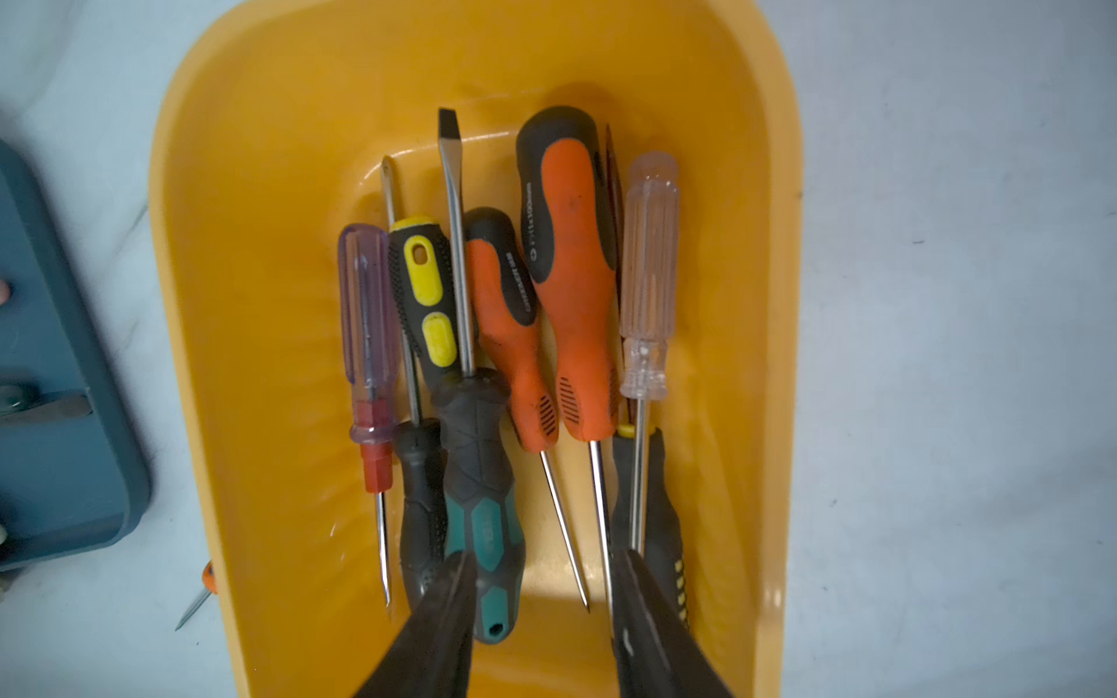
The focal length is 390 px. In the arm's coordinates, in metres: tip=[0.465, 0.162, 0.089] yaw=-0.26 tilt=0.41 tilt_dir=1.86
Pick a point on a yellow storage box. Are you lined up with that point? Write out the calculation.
Yellow storage box: at (312, 88)
Where the gripper would land: (580, 463)
Error right in the picture ≈ -0.077 m
Error up in the picture ≈ 0.120 m
Picture right, in the arm's axes = (cos(yaw), sin(yaw)) = (cos(-0.26), sin(-0.26)) = (0.966, -0.257)
Picture up, in the arm's axes = (-sin(yaw), cos(yaw)) = (0.257, 0.966)
Move = error right · picture right + error up · picture up = -0.077 · (0.966, -0.257) + 0.120 · (0.257, 0.966) = (-0.044, 0.136) m
Target = tip + move = (0.465, 0.162) + (-0.044, 0.136) = (0.421, 0.298) m
Length of the move = √((-0.044)² + 0.136²) = 0.143 m
Lined up (within 0.02 m)? 0.143 ≥ 0.02, so no
